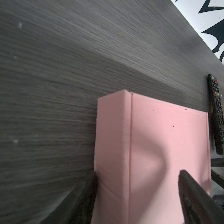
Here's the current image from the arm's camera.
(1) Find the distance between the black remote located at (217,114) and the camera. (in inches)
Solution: 9.5
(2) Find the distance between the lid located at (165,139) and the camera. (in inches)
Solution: 3.9
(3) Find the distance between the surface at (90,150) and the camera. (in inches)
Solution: 4.6
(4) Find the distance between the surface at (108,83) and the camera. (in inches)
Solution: 5.1
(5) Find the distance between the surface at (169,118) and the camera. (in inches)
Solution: 4.1
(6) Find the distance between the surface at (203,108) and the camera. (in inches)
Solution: 9.4
